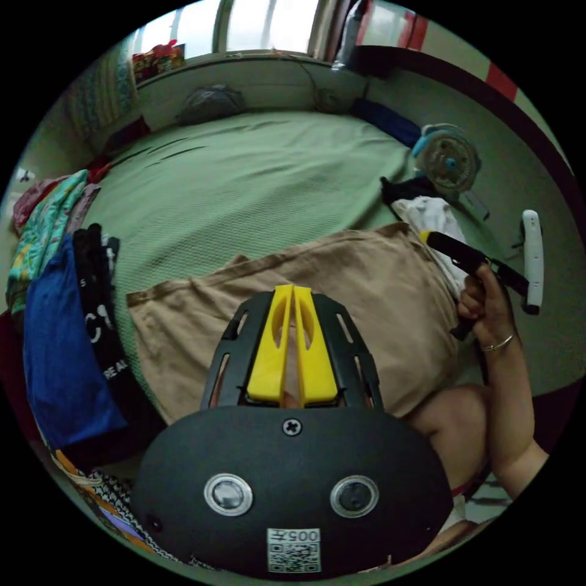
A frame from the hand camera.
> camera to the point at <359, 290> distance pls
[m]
Roughly 0.374 metres from the viewpoint.
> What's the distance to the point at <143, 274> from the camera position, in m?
That's 0.308 metres.
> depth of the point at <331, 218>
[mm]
436 millimetres from the camera.
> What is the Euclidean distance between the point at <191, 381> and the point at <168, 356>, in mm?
About 68 millimetres apart.
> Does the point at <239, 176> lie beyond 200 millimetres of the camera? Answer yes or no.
yes
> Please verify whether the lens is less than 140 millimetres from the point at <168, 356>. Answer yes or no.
no
